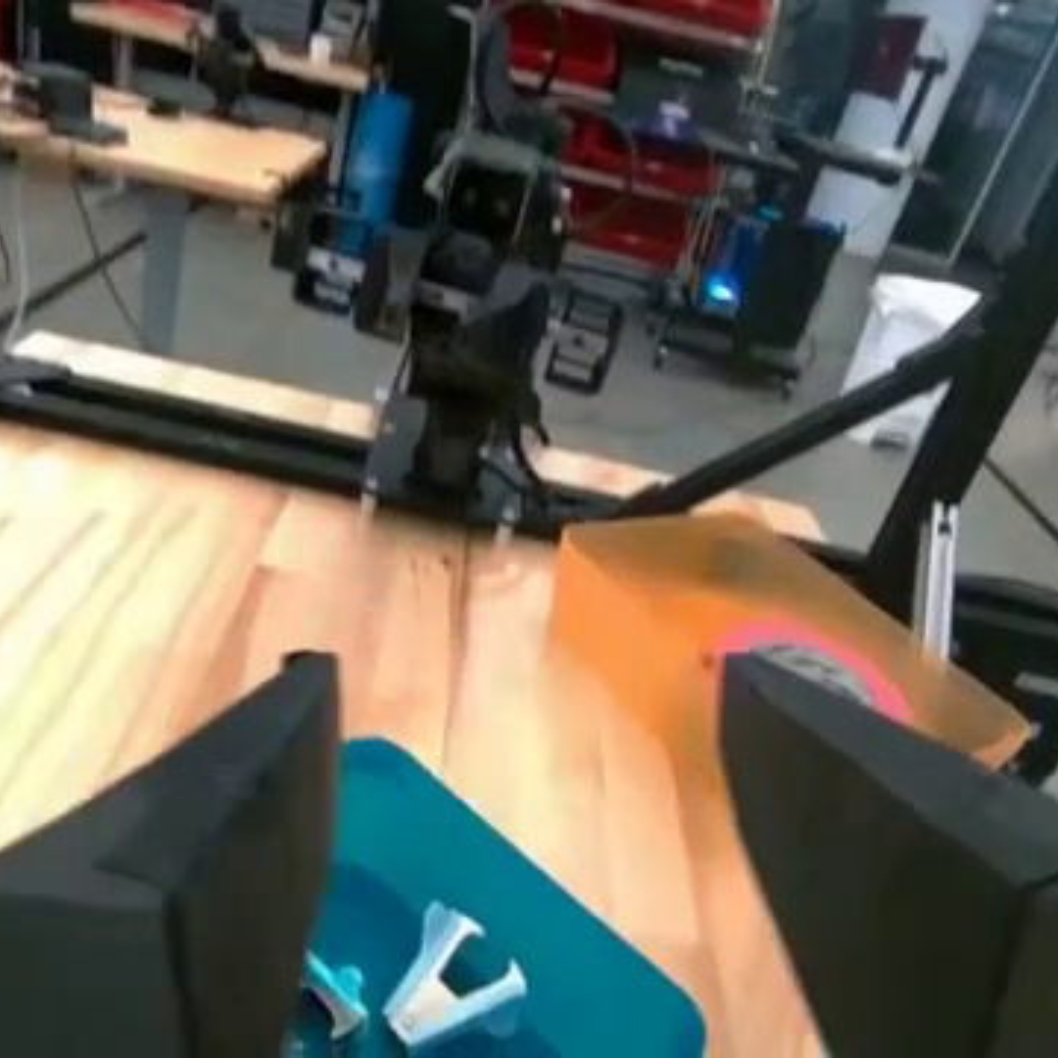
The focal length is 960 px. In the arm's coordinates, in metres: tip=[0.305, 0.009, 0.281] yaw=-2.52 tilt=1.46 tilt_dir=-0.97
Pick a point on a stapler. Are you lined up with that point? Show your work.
Stapler: at (433, 1015)
Going straight down, the gripper lands: below the image
Offset right in the image ≈ 0.037 m
Offset up in the image ≈ 0.148 m
Image right, in the arm's axes = (cos(yaw), sin(yaw)) = (cos(-2.52), sin(-2.52)) = (-0.813, -0.582)
Image up, in the arm's axes = (-sin(yaw), cos(yaw)) = (0.582, -0.813)
Move = offset right · image right + offset up · image up = 0.037 · (-0.813, -0.582) + 0.148 · (0.582, -0.813) = (0.056, -0.142) m
Goal = tip + move = (0.305, 0.009) + (0.056, -0.142) = (0.361, -0.133) m
Distance to move = √(0.056² + (-0.142)²) = 0.153 m
Lined up (within 0.02 m)? 0.153 ≥ 0.02, so no
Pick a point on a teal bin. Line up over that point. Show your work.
Teal bin: at (421, 853)
Going straight down, the gripper lands: below the image
Offset right in the image ≈ 0.028 m
Offset up in the image ≈ 0.216 m
Image right, in the arm's axes = (cos(yaw), sin(yaw)) = (cos(-2.52), sin(-2.52)) = (-0.813, -0.582)
Image up, in the arm's axes = (-sin(yaw), cos(yaw)) = (0.582, -0.813)
Move = offset right · image right + offset up · image up = 0.028 · (-0.813, -0.582) + 0.216 · (0.582, -0.813) = (0.103, -0.192) m
Goal = tip + move = (0.305, 0.009) + (0.103, -0.192) = (0.408, -0.183) m
Distance to move = √(0.103² + (-0.192)²) = 0.218 m
Already lined up (within 0.02 m)? 0.218 ≥ 0.02, so no
